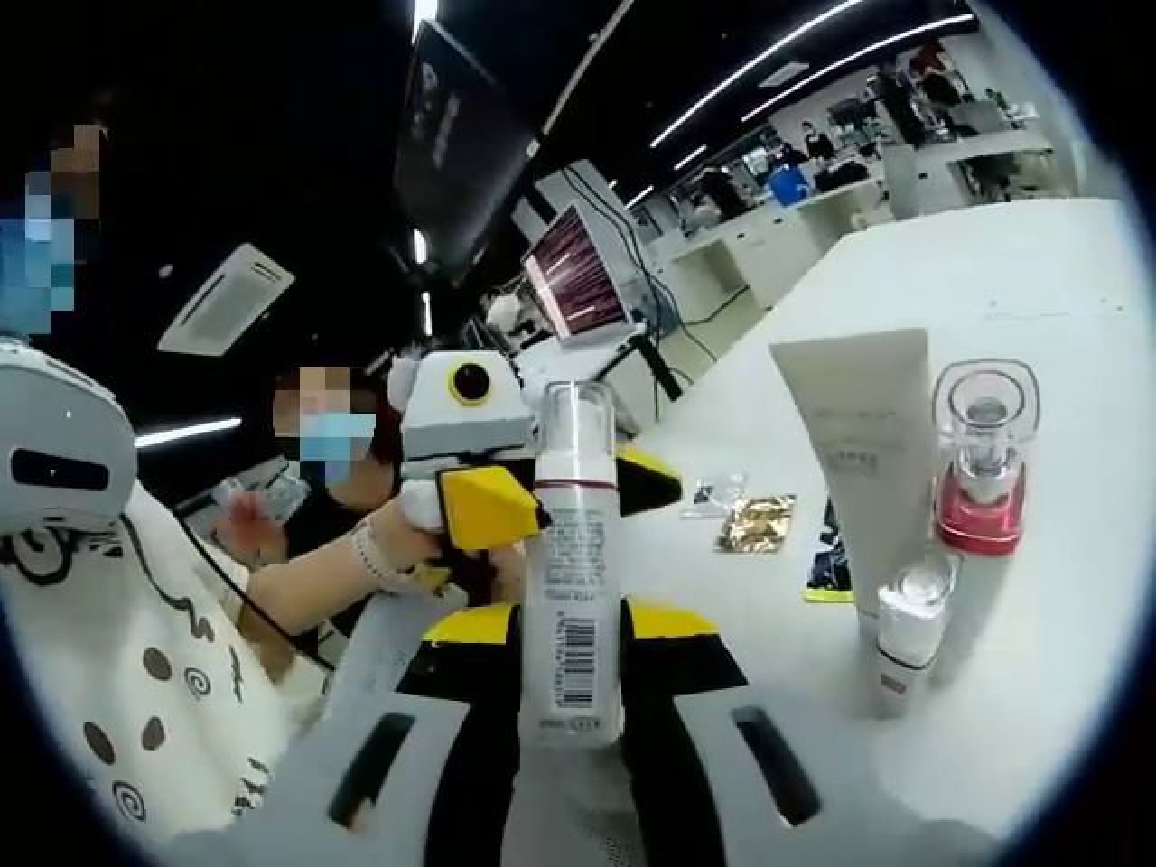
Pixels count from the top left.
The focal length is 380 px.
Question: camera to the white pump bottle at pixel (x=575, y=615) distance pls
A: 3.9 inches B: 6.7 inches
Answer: A

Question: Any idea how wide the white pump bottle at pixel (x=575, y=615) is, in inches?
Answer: 1.1 inches

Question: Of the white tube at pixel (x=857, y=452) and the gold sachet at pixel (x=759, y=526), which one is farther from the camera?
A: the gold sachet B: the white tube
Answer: A

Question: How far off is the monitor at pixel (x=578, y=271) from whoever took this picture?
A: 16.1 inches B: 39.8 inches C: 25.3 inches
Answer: C

